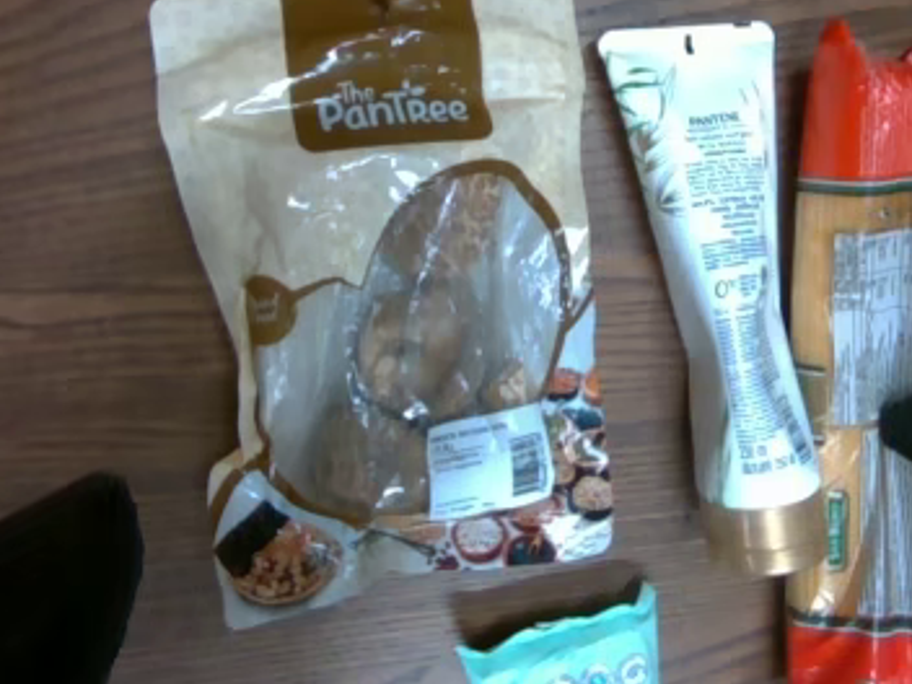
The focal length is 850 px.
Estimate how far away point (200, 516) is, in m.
0.32
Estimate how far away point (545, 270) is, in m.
0.32
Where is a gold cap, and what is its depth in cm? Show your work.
Position in the image: (768, 542)
Edge pixels: (711, 541), (824, 528)
Size in the image = sqrt((824 - 711)^2 + (541 - 528)^2) = 114 px
Real size: about 4.3 cm
Depth = focal length * real size / size in the image = 850 * 4.3 / 114 = 32.1 cm
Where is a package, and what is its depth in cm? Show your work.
Position in the image: (371, 104)
Edge pixels: (221, 310), (587, 277)
Size in the image = sqrt((587 - 221)^2 + (310 - 277)^2) = 367 px
Real size: about 13.3 cm
Depth = focal length * real size / size in the image = 850 * 13.3 / 367 = 30.8 cm
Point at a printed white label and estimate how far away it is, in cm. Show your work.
Position in the image: (488, 452)
Edge pixels: (430, 475), (546, 450)
Size in the image = sqrt((546 - 430)^2 + (475 - 450)^2) = 119 px
Real size: about 4.5 cm
Depth = focal length * real size / size in the image = 850 * 4.5 / 119 = 32.1 cm
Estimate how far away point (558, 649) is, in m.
0.33
